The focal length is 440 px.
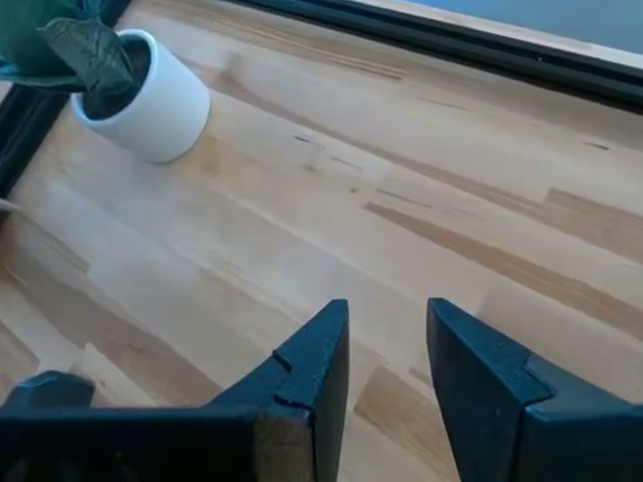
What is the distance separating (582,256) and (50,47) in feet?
1.243

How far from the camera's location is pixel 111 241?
44.3 centimetres

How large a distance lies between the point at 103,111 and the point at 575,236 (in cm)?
39.0

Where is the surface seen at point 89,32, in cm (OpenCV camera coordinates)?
(-16.1, -14.5, 31.1)

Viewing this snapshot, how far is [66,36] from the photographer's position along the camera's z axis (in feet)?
0.969

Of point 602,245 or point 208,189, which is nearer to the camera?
point 602,245

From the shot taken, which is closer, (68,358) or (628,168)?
(628,168)

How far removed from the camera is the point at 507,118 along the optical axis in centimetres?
31.9

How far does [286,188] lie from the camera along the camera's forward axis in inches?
14.96

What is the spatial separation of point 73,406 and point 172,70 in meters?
0.328

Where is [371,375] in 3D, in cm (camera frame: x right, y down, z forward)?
(3.6, 9.6, 30.9)

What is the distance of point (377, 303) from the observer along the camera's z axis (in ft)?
1.055

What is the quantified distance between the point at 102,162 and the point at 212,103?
0.465 feet

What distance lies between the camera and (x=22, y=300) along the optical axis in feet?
1.542

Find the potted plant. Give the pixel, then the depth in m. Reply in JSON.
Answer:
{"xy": [144, 86], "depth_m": 0.372}

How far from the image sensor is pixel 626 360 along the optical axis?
25.1 cm

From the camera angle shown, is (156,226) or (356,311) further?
(156,226)

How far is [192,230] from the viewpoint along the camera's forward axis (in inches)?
16.04
